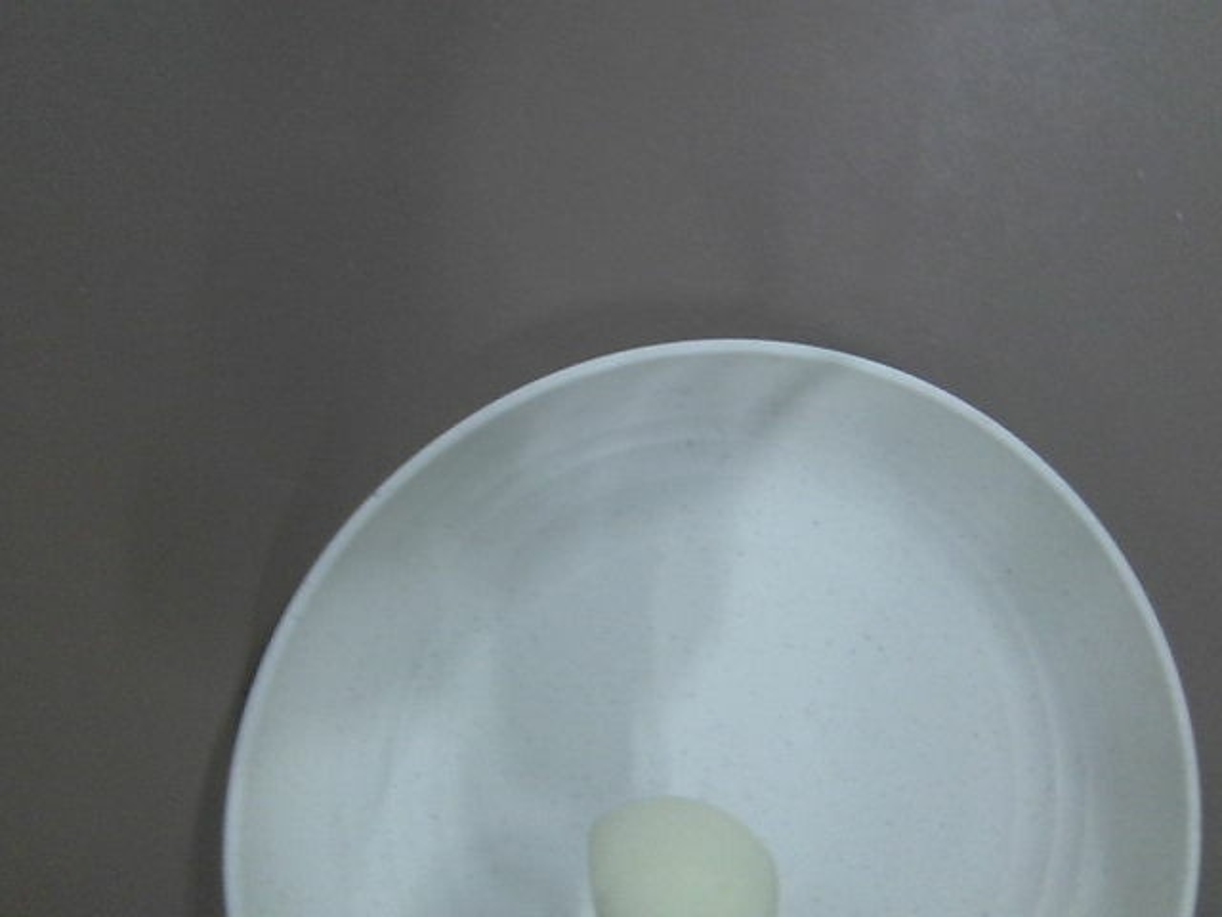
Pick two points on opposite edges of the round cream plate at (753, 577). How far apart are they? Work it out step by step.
Actual size ≈ 18.5 cm
Edge pixels: (279, 628), (1158, 628)
Apparent size = 1158 - 279 = 879 px
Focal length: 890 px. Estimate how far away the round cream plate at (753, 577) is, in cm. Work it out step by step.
Depth = focal length × actual size / apparent size = 890 × 18.5 / 879 = 18.7 cm
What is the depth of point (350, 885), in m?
0.184
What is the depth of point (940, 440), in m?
0.195
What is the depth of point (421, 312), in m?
0.207
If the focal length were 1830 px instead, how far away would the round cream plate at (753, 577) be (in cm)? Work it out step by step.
Depth = focal length × actual size / apparent size = 1830 × 18.5 / 879 = 38.5 cm
